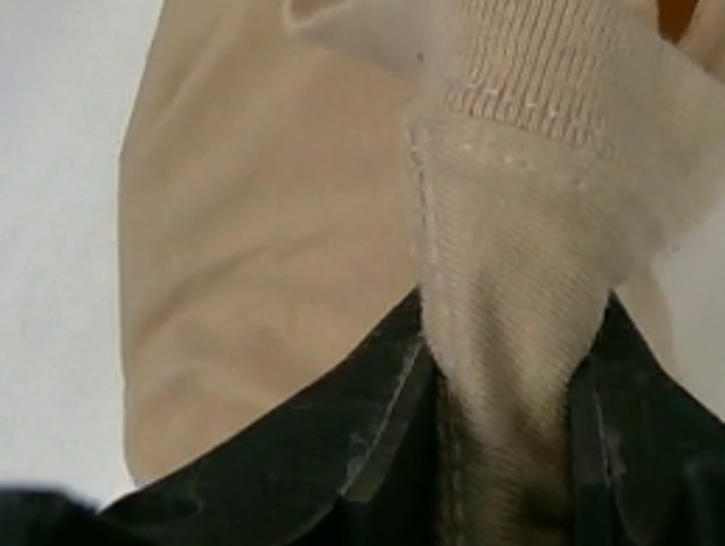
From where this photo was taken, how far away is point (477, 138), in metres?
Around 0.108 metres.
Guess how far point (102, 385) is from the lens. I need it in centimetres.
Around 49.6 centimetres.
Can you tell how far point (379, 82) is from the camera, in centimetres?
Around 44.7 centimetres.
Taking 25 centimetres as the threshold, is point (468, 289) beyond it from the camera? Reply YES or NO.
NO.
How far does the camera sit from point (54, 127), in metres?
Around 0.526 metres.
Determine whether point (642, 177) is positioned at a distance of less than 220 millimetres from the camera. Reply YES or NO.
YES.
